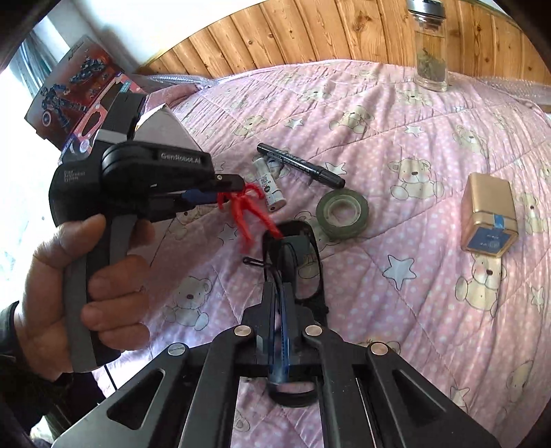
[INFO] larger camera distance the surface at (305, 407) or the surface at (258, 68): the surface at (258, 68)
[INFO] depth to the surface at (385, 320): 13.1 centimetres
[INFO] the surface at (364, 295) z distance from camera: 14.6 centimetres
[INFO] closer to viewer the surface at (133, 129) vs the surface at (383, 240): the surface at (133, 129)
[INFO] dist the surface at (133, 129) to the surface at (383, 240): 21.8 centimetres
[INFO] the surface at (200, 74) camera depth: 57.5 centimetres
